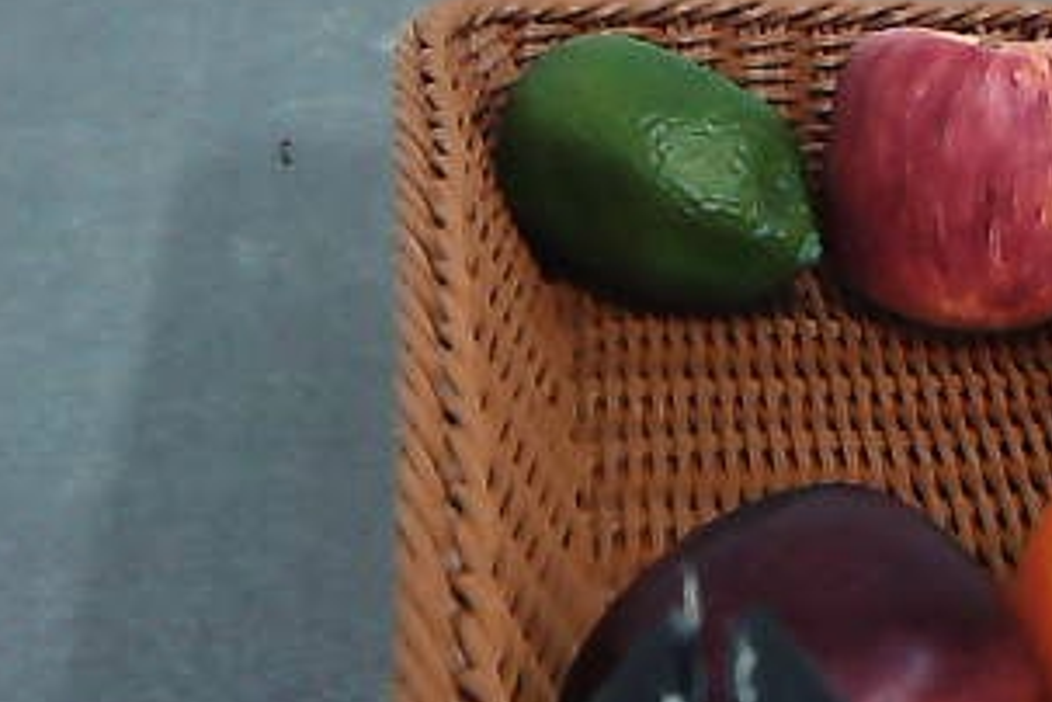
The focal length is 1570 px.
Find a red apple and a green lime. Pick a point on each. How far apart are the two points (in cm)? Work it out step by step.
Red apple: at (973, 168), depth: about 34.3 cm
Green lime: at (657, 168), depth: about 35.2 cm
Gap in the image plane: about 6.9 cm
Depth gap = 35.2 - 34.3 = 0.9 cm
Total distance = sqrt(gap in the image plane^2 + depth gap^2) = sqrt(6.9^2 + 0.9^2) = 7.0 cm
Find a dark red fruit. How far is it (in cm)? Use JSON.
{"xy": [841, 637], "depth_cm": 20.7}
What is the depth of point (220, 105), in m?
0.479
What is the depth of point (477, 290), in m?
0.291
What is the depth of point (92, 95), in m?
0.478
